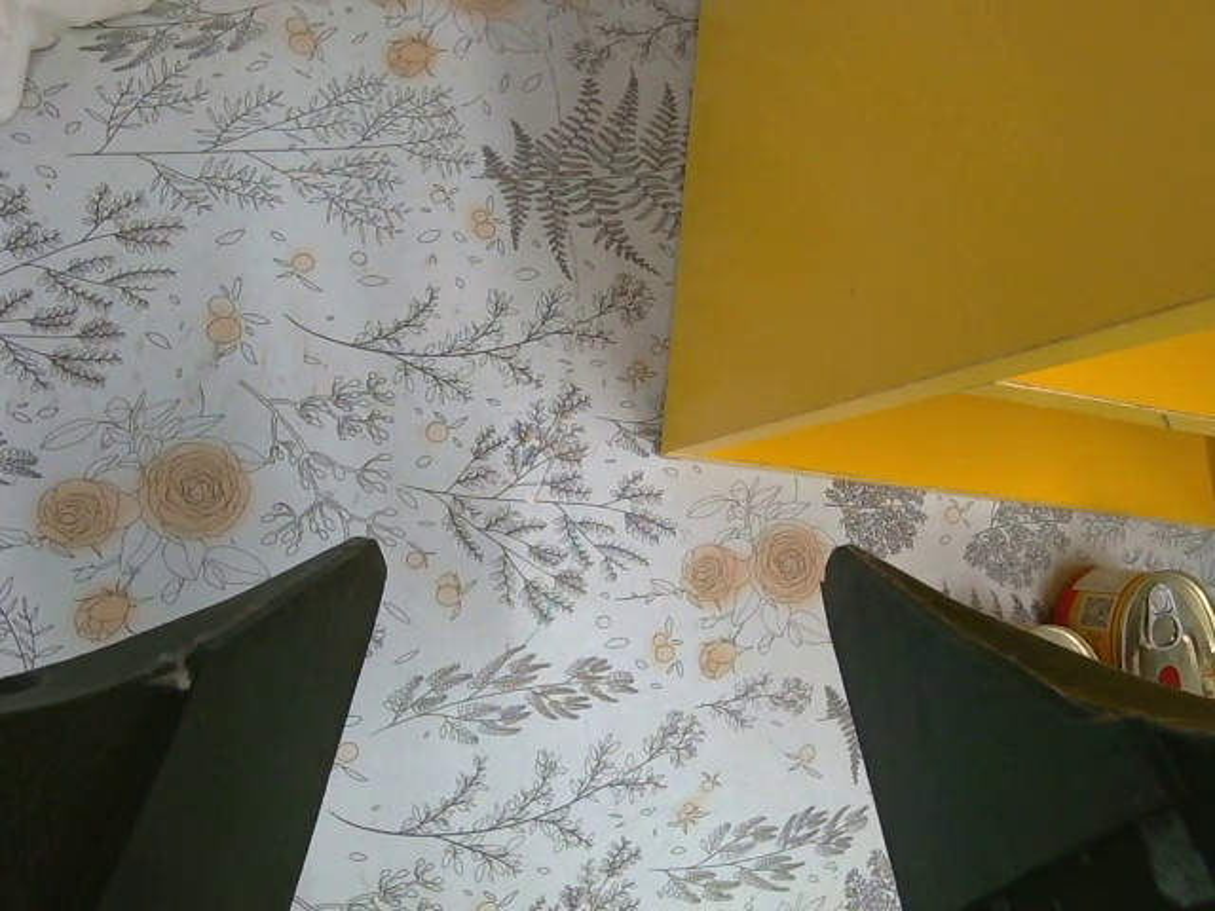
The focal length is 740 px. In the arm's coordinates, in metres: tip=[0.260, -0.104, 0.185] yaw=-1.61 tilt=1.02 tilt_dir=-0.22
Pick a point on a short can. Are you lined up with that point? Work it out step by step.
Short can: pixel (1145, 621)
Spot straight below the gripper: (485, 554)
Offset right in the image ≈ 0.318 m
Offset up in the image ≈ -0.032 m
Image right, in the arm's axes = (cos(yaw), sin(yaw)) = (cos(-1.61), sin(-1.61)) = (-0.039, -0.999)
Image up, in the arm's axes = (-sin(yaw), cos(yaw)) = (0.999, -0.039)
Move = offset right · image right + offset up · image up = 0.318 · (-0.039, -0.999) + (-0.032) · (0.999, -0.039) = (-0.044, -0.316) m
New position = tip + move = (0.260, -0.104) + (-0.044, -0.316) = (0.216, -0.420) m
Length of the move = √((-0.044)² + (-0.316)²) = 0.319 m
Lined up (within 0.02 m)? 0.319 ≥ 0.02, so no
